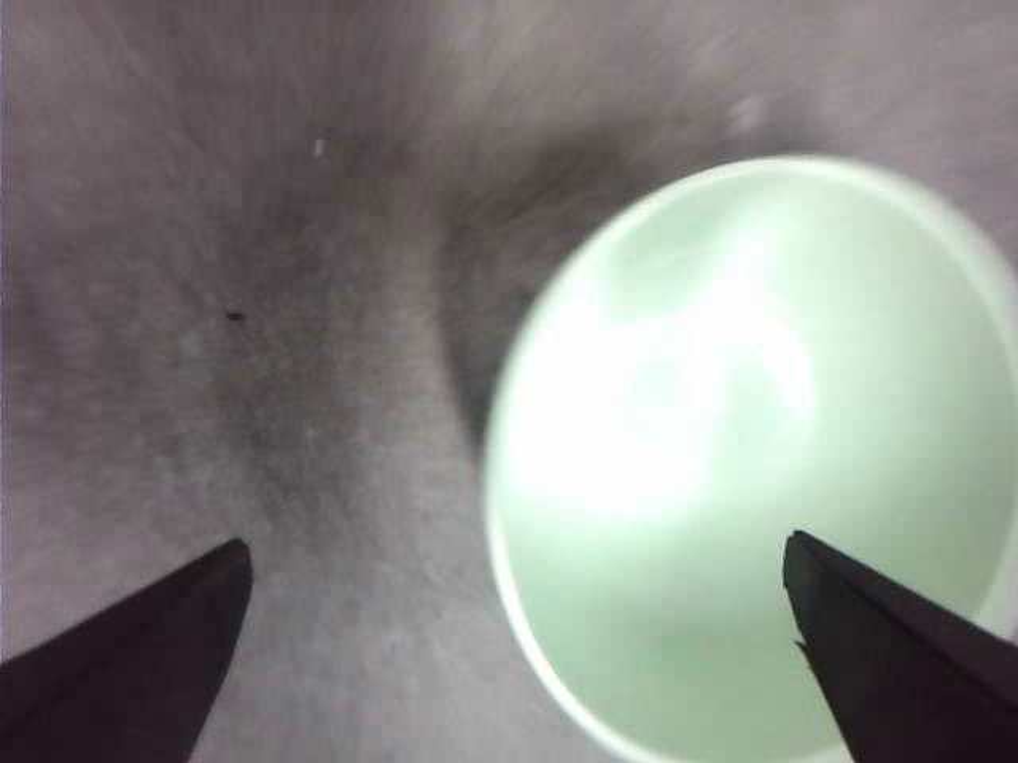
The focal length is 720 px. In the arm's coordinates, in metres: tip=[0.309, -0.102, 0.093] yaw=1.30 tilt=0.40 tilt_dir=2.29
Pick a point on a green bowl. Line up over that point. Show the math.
Green bowl: pixel (775, 350)
Where the gripper would land: (492, 516)
Error right in the image ≈ 0.092 m
Error up in the image ≈ 0.036 m
Image right, in the arm's axes = (cos(yaw), sin(yaw)) = (cos(1.30), sin(1.30)) = (0.267, 0.964)
Image up, in the arm's axes = (-sin(yaw), cos(yaw)) = (-0.964, 0.267)
Move = error right * image right + error up * image up = 0.092 * (0.267, 0.964) + 0.036 * (-0.964, 0.267) = (-0.010, 0.098) m
New position = tip + move = (0.309, -0.102) + (-0.010, 0.098) = (0.299, -0.004) m
Distance to move = sqrt((-0.010)^2 + 0.098^2) = 0.099 m
Lined up before moving (within 0.02 m)? 0.099 >= 0.02, so no
